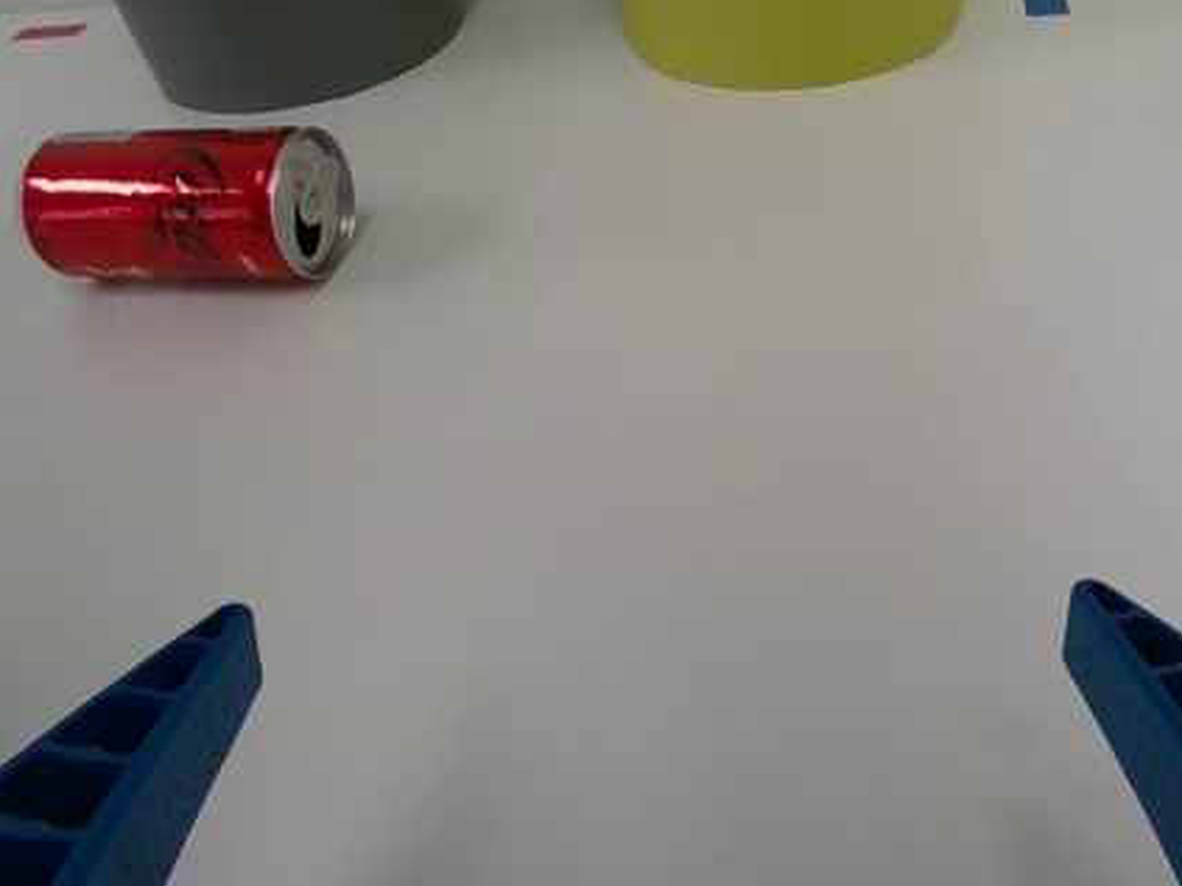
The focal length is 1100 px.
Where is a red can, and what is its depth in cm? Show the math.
Pixel: (269, 202)
Opposite edges: (187, 129), (187, 278)
Apparent size = 278 − 129 = 149 px
Actual size ≈ 5.1 cm
Depth = focal length × actual size ÷ apparent size = 1100 × 5.1 ÷ 149 = 37.7 cm
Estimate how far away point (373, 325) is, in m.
0.362
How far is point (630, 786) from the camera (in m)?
0.220
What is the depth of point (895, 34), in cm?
45.8
